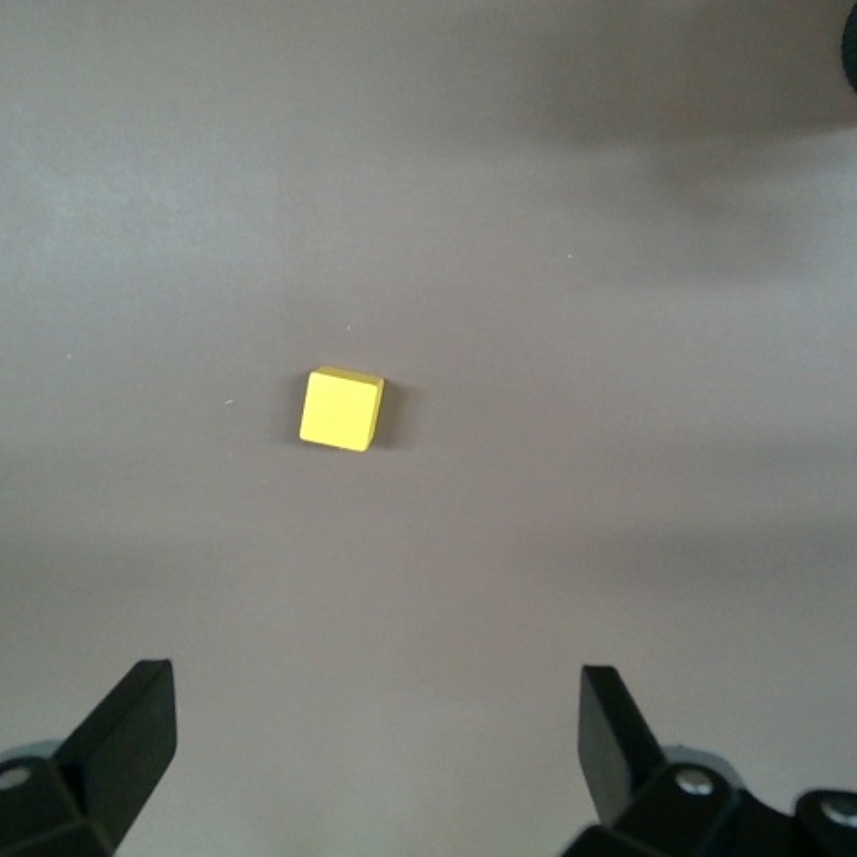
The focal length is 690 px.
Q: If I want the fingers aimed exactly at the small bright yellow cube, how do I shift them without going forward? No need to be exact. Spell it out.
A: Left by five centimetres, then up by four centimetres
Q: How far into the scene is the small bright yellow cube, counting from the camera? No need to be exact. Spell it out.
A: Forty-nine centimetres
